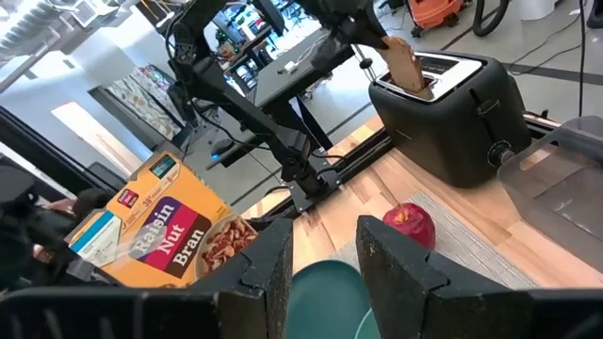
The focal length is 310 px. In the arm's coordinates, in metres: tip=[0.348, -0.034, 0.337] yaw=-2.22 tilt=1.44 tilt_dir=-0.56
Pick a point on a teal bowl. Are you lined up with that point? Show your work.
Teal bowl: pixel (327, 307)
Going straight down, the gripper lands: below the image
Gap right in the image ~ -0.176 m
Gap up in the image ~ 0.234 m
Image right, in the arm's axes = (cos(yaw), sin(yaw)) = (cos(-2.22), sin(-2.22)) = (-0.605, -0.797)
Image up, in the arm's axes = (-sin(yaw), cos(yaw)) = (0.797, -0.605)
Move = gap right * image right + gap up * image up = -0.176 * (-0.605, -0.797) + 0.234 * (0.797, -0.605) = (0.293, -0.001) m
New position = tip + move = (0.348, -0.034) + (0.293, -0.001) = (0.641, -0.035) m
Distance to move = sqrt(0.293**2 + (-0.001)**2) = 0.293 m
Lined up (within 0.02 m)? 0.293 >= 0.02, so no
